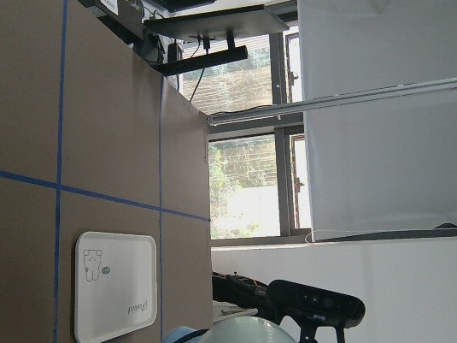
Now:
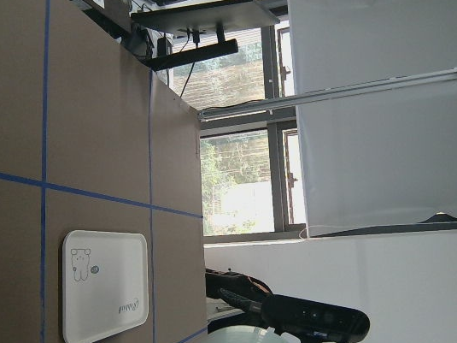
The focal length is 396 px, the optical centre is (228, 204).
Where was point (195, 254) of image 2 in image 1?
[202, 257]
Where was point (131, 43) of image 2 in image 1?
[142, 49]
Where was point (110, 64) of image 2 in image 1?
[123, 69]
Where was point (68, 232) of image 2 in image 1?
[81, 233]
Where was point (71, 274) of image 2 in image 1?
[83, 274]
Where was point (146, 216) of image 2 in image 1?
[156, 219]
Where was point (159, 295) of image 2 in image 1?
[167, 297]
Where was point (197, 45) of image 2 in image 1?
[208, 51]
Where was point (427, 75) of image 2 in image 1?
[435, 83]
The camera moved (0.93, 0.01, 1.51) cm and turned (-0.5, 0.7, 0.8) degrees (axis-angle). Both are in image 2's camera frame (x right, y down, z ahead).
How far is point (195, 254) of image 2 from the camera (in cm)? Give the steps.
In image 1: (202, 257)
Lens distortion: small
Without the rotation = (202, 257) rotated by (0.5, -0.7, -0.8) degrees = (198, 254)
Shift in x = 198 - 195 = 3 px, too small to triangulate
Depth by eye ≈ 137.1 cm
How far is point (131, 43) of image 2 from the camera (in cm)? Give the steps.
In image 1: (142, 49)
Lens distortion: small
Without the rotation = (142, 49) rotated by (0.5, -0.7, -0.8) degrees = (134, 46)
Shift in x = 134 - 131 = 3 px, too small to triangulate
Depth by eye ≈ 116.6 cm
